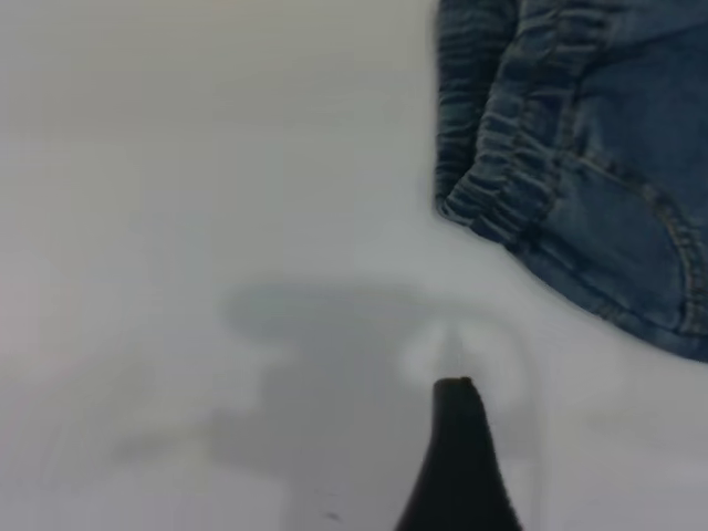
Estimate the camera's range to the spot at pixel (445, 198). Reply in plain English. Looks like 32.2 cm.
Do you have the bunched waistband in sight? Answer yes or no. Yes.
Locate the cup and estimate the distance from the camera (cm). I can't find the cup in this picture.
